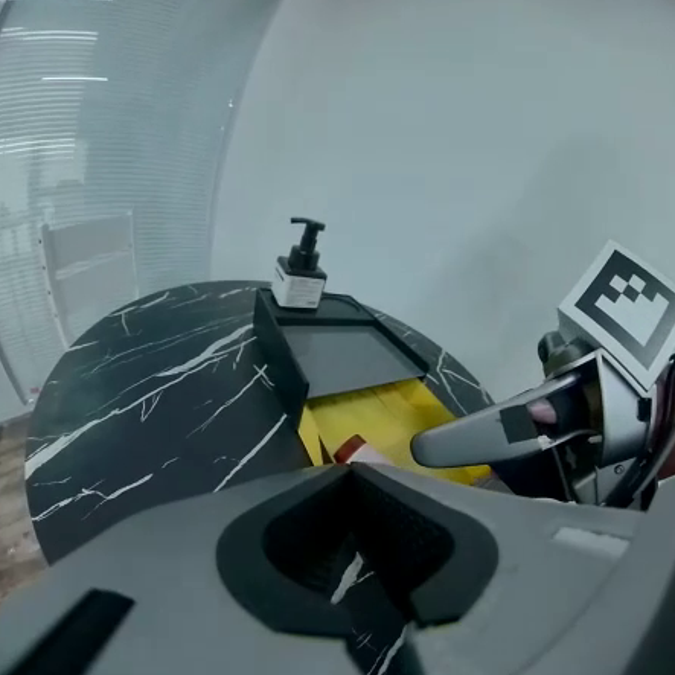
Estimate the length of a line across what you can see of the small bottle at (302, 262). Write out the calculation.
Real span ≈ 13.9 cm
Edge pixels: (294, 309), (310, 220)
Span in the image = √((310 − 294)² + (309 − 220)²) = 90 px
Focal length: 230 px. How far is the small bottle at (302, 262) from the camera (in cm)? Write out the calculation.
Distance from the camera = focal length × real span ÷ span in the image = 230 × 13.9 ÷ 90 = 35.5 cm
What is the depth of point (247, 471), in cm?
20.7
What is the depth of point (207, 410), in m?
0.250
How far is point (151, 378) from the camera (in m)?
0.254
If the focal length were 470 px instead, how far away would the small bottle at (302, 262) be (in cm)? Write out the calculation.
Distance from the camera = focal length × real span ÷ span in the image = 470 × 13.9 ÷ 90 = 72.6 cm
